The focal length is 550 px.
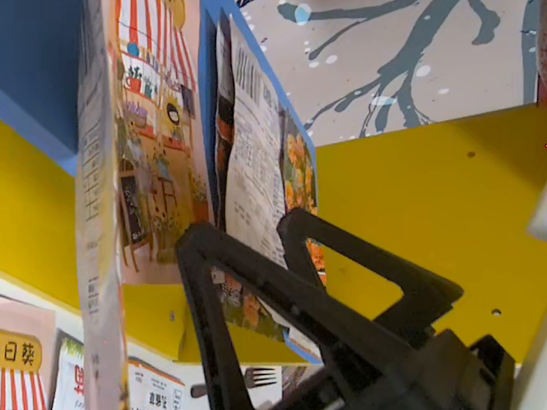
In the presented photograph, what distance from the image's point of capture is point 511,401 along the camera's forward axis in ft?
0.65

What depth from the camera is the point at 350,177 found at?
0.57 m

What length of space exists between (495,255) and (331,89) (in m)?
0.35

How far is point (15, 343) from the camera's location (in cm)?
33.5

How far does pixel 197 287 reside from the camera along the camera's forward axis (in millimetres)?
192

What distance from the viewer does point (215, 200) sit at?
313mm

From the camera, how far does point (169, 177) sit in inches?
10.32

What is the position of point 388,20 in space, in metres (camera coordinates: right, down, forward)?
(0.116, -0.192, 0.687)

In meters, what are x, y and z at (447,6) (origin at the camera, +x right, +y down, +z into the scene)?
(0.171, -0.197, 0.675)

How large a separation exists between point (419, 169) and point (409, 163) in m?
0.01

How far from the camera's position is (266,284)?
0.594 feet

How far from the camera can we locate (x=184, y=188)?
10.86 inches

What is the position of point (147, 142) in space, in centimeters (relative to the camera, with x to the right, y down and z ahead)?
(-5.7, -2.7, 24.6)

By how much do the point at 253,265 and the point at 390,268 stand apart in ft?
0.34

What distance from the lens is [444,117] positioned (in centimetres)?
85.6

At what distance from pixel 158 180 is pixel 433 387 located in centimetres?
13.7

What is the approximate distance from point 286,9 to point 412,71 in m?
0.19
